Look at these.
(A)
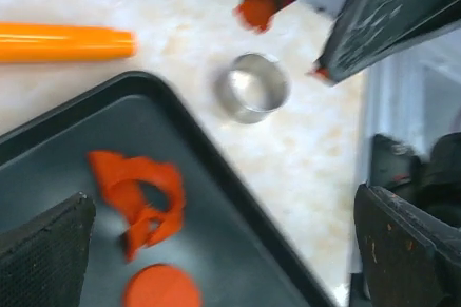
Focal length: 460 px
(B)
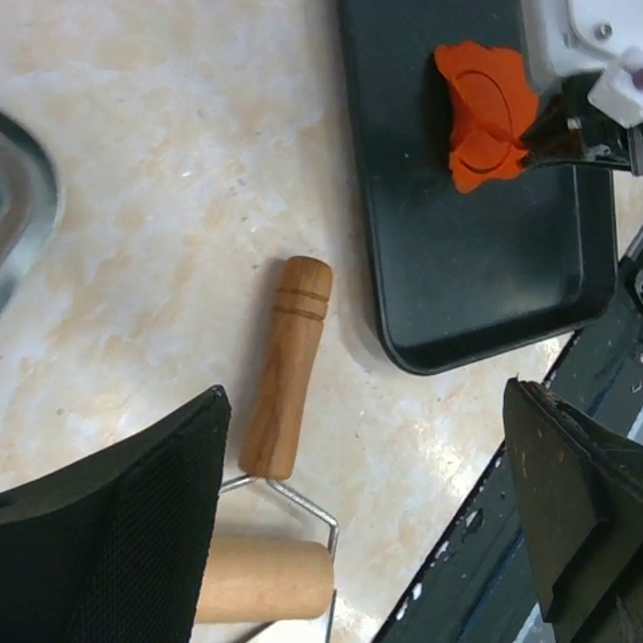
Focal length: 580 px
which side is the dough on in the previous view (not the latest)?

Left.

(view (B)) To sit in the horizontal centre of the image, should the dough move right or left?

Left.

